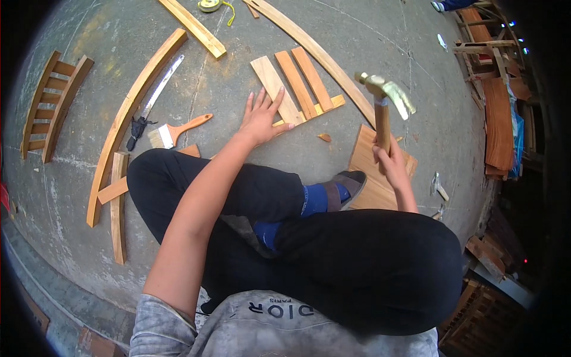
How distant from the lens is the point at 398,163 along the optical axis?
1.149 feet

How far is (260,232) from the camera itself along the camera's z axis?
43.5 centimetres

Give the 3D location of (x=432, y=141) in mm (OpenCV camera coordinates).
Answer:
(802, -200, 711)

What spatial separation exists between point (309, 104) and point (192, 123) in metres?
0.32

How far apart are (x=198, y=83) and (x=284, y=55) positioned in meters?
0.25

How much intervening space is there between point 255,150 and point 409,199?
413mm

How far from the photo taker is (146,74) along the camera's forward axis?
0.33 m

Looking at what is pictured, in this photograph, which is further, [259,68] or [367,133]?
[367,133]

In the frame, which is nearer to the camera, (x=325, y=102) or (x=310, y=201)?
(x=310, y=201)

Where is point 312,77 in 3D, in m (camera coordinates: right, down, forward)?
(0.088, -0.294, 0.466)

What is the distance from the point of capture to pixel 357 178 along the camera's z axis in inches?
19.95

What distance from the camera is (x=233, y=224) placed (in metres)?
0.55

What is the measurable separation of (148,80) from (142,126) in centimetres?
12.7

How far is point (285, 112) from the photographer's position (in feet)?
1.53

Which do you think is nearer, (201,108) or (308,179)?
(201,108)

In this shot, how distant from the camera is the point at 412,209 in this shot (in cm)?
34.9

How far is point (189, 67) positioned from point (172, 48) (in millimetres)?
83

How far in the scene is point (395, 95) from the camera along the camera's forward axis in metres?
0.22

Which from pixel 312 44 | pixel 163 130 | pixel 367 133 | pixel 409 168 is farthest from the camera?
pixel 409 168

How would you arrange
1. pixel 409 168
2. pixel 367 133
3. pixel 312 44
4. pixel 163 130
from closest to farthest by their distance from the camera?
pixel 163 130, pixel 312 44, pixel 367 133, pixel 409 168

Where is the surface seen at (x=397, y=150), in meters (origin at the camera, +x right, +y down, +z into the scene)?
(0.267, -0.067, 0.356)

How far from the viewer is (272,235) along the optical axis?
42.7 cm

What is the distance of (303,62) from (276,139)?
248 mm
